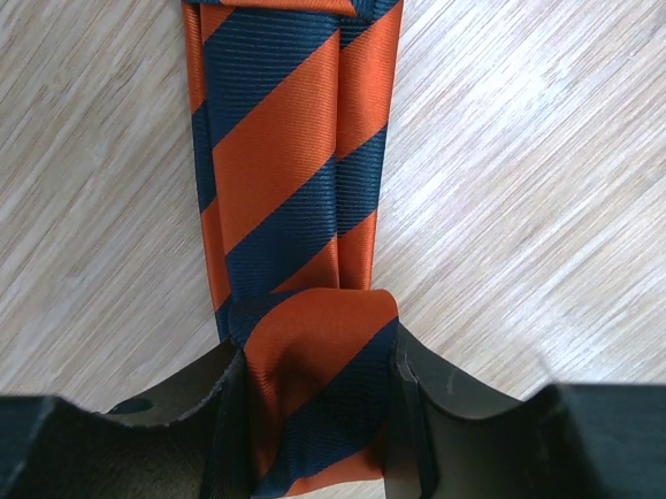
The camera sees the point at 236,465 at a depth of sixty-five millimetres.
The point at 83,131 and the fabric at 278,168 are fifty-five millimetres apart.
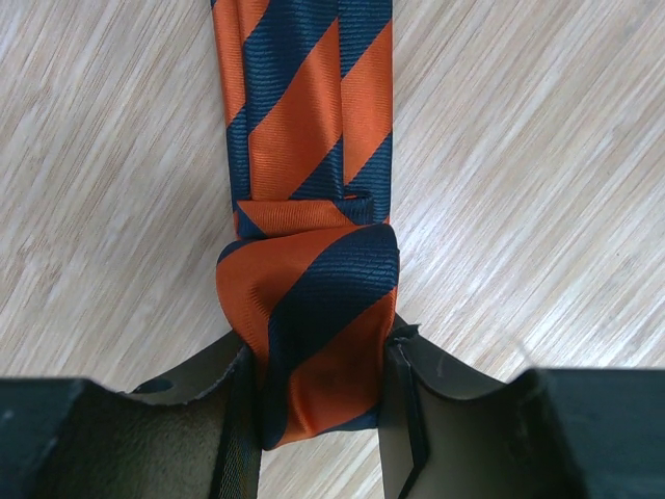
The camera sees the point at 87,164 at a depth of one hundred thirty-four millimetres.
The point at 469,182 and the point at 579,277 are sixty-one millimetres apart.
